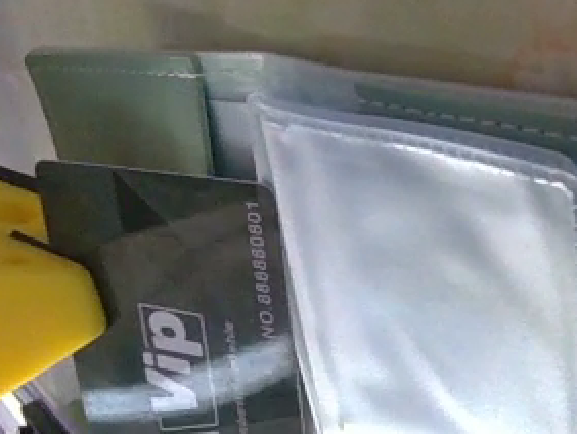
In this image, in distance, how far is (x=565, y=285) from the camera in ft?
0.275

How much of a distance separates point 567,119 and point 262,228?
6.7 cm

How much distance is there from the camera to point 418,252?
10.4 centimetres

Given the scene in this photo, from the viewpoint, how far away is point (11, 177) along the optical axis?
195 millimetres

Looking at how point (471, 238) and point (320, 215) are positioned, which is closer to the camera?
point (471, 238)

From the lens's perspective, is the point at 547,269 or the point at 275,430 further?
the point at 275,430

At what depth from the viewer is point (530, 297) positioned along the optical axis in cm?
9.0

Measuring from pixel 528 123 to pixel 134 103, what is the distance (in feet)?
0.305

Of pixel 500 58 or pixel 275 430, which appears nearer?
pixel 500 58

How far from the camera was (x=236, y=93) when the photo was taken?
13.7 cm

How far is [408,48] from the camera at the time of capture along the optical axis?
101mm

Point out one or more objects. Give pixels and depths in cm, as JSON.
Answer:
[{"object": "black credit card", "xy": [187, 353], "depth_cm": 15.9}]

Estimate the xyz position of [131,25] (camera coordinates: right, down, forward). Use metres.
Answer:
(-0.032, -0.040, 0.172)

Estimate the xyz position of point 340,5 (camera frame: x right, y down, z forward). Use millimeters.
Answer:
(7, -29, 109)

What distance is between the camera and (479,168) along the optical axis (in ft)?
0.291

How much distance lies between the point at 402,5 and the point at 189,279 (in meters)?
0.072

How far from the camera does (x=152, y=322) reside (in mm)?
160

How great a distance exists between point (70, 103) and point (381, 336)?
0.304 ft
